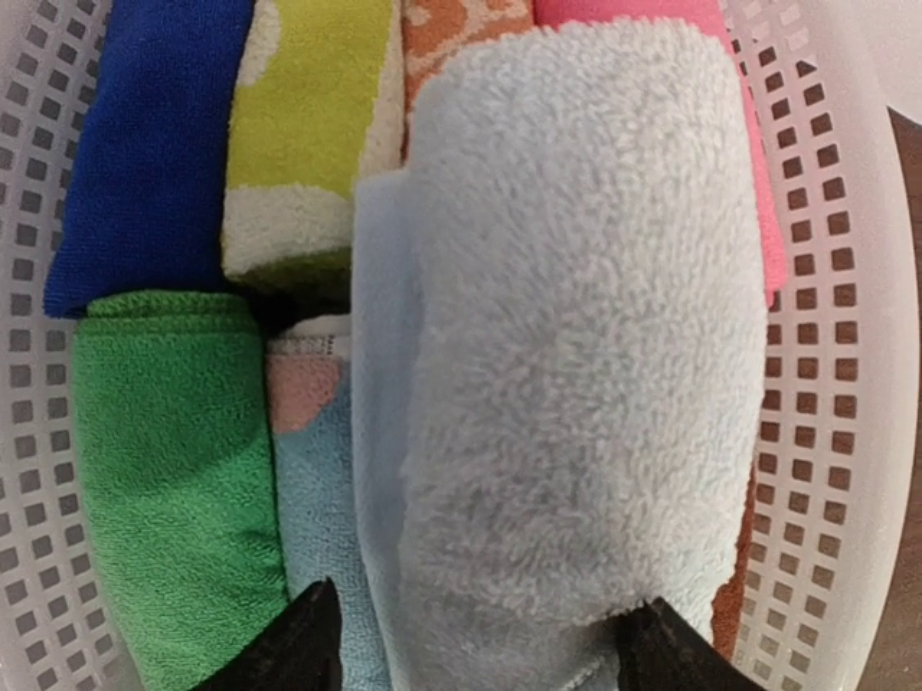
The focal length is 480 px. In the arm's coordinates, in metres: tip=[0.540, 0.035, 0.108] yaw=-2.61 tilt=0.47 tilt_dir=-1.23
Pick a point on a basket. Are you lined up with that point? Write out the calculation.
Basket: at (837, 435)
Where the gripper would land: (478, 610)
Error right in the image ~ 0.100 m
Error up in the image ~ 0.033 m
Image right, in the arm's axes = (cos(yaw), sin(yaw)) = (cos(-2.61), sin(-2.61)) = (-0.862, -0.507)
Image up, in the arm's axes = (-sin(yaw), cos(yaw)) = (0.507, -0.862)
Move = error right * image right + error up * image up = 0.100 * (-0.862, -0.507) + 0.033 * (0.507, -0.862) = (-0.069, -0.079) m
Target = tip + move = (0.540, 0.035) + (-0.069, -0.079) = (0.471, -0.044) m
Distance to move = sqrt((-0.069)**2 + (-0.079)**2) = 0.105 m
Lined up (within 0.02 m)? 0.105 >= 0.02, so no
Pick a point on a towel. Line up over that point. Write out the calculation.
Towel: at (175, 449)
Where the gripper would land: (478, 610)
Error right in the image ~ -0.076 m
Error up in the image ~ 0.031 m
Image right, in the arm's axes = (cos(yaw), sin(yaw)) = (cos(-2.61), sin(-2.61)) = (-0.862, -0.507)
Image up, in the arm's axes = (-sin(yaw), cos(yaw)) = (0.507, -0.862)
Move = error right * image right + error up * image up = -0.076 * (-0.862, -0.507) + 0.031 * (0.507, -0.862) = (0.081, 0.012) m
Target = tip + move = (0.540, 0.035) + (0.081, 0.012) = (0.621, 0.047) m
Distance to move = sqrt(0.081**2 + 0.012**2) = 0.082 m
Lined up before moving (within 0.02 m)? 0.082 >= 0.02, so no
